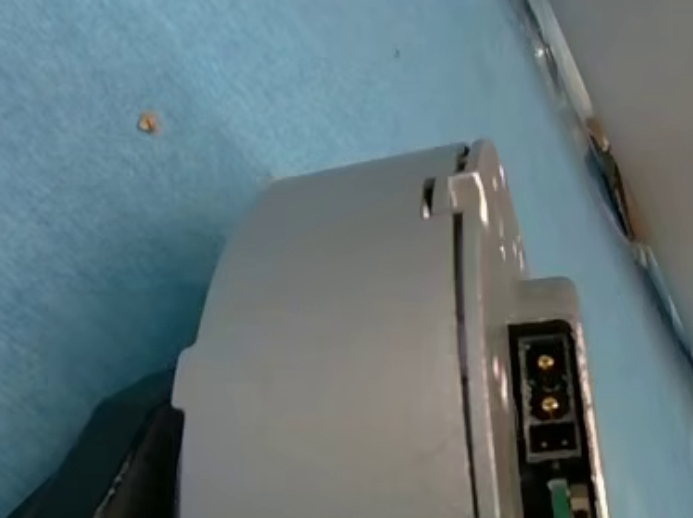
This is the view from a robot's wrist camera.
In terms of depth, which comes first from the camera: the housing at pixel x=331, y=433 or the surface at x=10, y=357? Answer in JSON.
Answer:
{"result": "housing at pixel x=331, y=433"}
